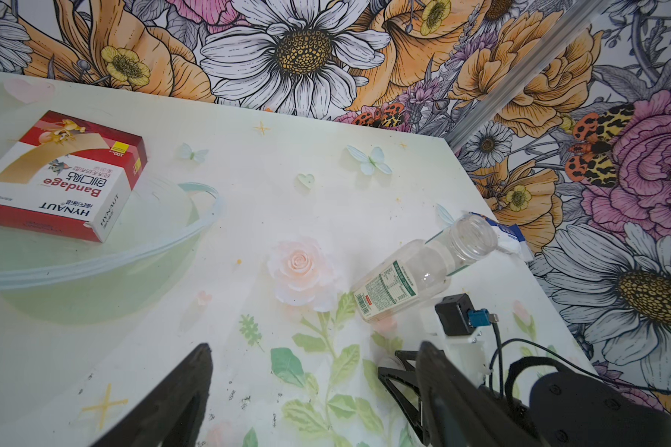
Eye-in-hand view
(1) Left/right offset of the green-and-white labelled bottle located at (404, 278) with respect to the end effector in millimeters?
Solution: right 98 mm
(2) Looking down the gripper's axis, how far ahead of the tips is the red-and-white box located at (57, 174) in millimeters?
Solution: roughly 201 mm
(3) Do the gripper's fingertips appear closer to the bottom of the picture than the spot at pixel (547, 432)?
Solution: no
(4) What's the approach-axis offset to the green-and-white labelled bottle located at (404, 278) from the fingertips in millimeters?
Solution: roughly 162 mm
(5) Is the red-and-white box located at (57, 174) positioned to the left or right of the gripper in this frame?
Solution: left
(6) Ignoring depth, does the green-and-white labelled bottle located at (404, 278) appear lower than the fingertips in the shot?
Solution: no
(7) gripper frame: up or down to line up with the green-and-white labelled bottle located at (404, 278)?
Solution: down
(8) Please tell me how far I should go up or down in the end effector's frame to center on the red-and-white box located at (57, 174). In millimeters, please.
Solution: up 2 mm
